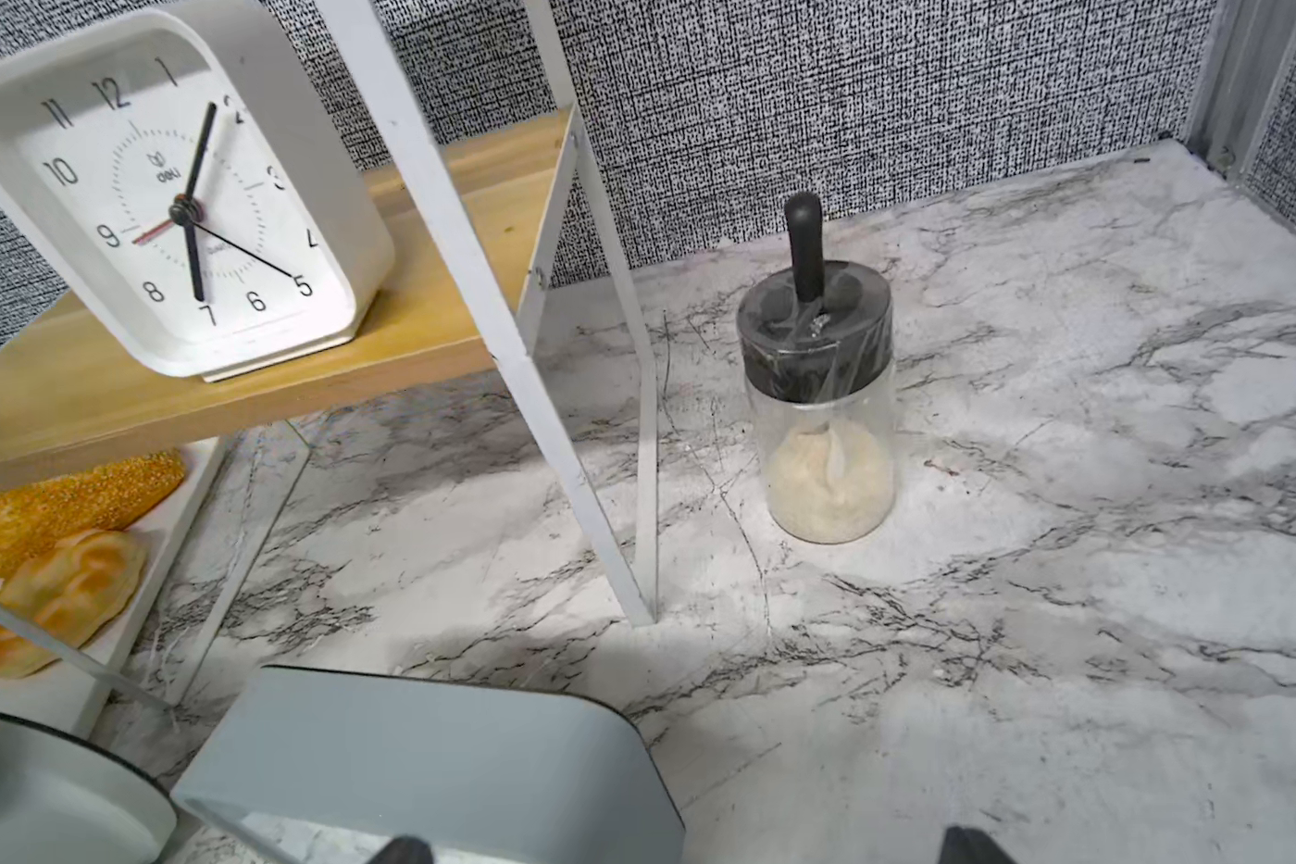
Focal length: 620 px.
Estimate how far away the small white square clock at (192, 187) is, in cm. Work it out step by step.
True size ≈ 9.4 cm
Edge pixels: (50, 262), (328, 117)
Size in the image = sqrt((328 - 50)^2 + (262 - 117)^2) = 314 px
Depth = focal length * true size / size in the image = 620 * 9.4 / 314 = 18.6 cm
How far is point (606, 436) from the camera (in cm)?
42.2
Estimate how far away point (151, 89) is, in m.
0.175
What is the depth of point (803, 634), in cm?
29.1
